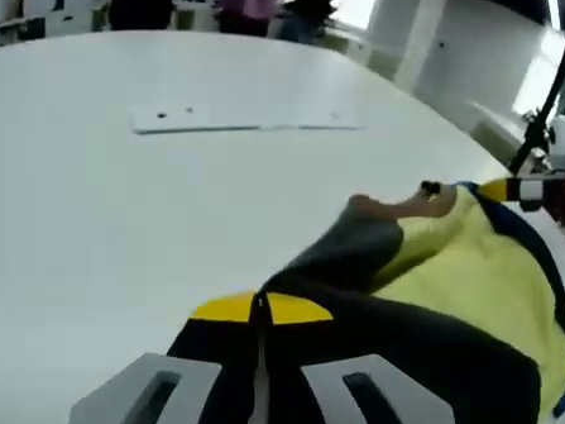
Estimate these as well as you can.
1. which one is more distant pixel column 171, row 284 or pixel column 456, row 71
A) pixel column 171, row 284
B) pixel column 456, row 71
B)
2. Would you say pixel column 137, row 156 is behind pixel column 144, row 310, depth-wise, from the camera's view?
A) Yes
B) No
A)
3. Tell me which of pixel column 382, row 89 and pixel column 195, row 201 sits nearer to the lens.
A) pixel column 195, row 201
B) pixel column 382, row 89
A)
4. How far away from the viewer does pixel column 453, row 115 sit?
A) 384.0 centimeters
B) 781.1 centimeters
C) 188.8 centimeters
A)
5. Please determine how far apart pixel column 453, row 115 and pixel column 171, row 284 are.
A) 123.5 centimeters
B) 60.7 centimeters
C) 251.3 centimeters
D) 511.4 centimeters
D)
